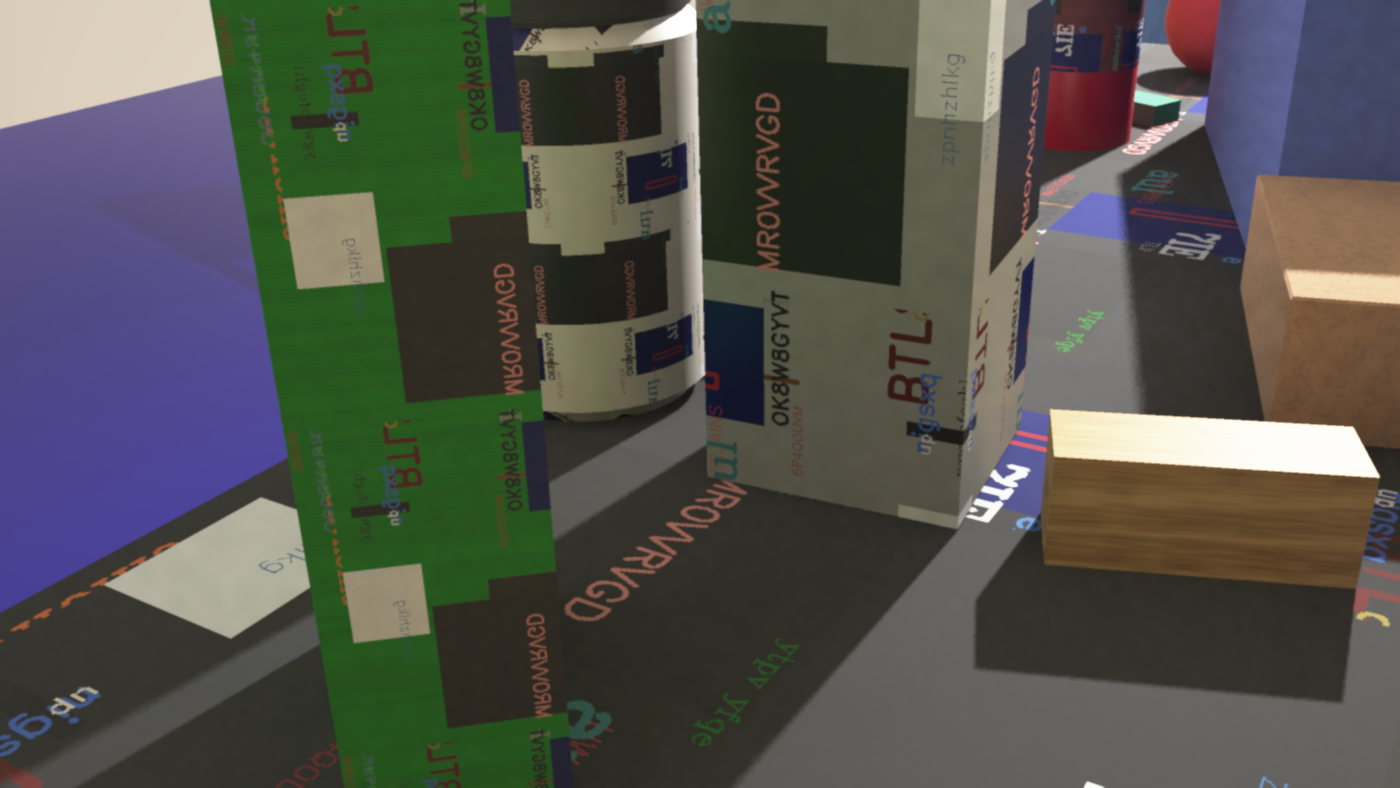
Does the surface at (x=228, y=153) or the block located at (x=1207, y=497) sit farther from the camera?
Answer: The surface at (x=228, y=153), I'd say.
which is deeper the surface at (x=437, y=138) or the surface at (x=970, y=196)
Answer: The surface at (x=970, y=196) is the farther one.
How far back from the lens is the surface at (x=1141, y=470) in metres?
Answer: Approximately 0.33 m.
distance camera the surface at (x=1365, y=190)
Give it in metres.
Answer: Approximately 0.48 m.
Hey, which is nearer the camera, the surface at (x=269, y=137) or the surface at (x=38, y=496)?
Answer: The surface at (x=269, y=137) sits closer.
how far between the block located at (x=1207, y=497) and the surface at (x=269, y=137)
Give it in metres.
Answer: Close to 0.24 m.
